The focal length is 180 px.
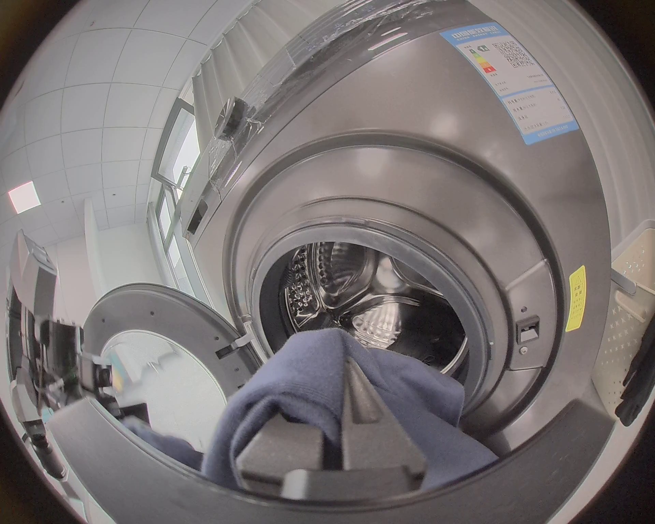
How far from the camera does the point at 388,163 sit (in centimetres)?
12.0

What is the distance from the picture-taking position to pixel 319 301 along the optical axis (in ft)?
1.92

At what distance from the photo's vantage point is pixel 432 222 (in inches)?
4.69

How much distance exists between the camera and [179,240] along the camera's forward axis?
2.15 meters

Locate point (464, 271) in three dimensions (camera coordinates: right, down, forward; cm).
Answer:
(10.3, 0.8, 11.3)

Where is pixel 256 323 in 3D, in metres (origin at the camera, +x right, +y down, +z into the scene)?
(-0.118, 0.103, 0.272)

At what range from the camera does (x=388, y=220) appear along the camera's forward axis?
0.13 metres

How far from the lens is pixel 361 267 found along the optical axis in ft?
1.55

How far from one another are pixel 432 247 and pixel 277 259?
0.16m

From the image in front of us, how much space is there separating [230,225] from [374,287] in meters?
0.38

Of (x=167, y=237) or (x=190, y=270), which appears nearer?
(x=190, y=270)

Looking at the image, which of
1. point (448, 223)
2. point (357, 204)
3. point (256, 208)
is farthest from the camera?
point (256, 208)

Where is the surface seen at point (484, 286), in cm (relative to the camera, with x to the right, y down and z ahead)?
(11.9, 2.0, 10.7)

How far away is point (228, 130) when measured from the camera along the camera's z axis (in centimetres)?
16.5

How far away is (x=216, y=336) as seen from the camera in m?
0.26

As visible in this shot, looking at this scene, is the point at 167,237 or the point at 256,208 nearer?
the point at 256,208

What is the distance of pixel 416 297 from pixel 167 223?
375.9cm

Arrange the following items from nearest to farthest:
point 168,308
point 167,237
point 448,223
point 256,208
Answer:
point 448,223 → point 256,208 → point 168,308 → point 167,237

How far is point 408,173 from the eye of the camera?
11.5 cm

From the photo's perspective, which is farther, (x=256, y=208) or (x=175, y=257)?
(x=175, y=257)

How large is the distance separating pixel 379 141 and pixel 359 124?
0.02 metres

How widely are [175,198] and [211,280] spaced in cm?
294.8

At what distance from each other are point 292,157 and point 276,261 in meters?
0.12
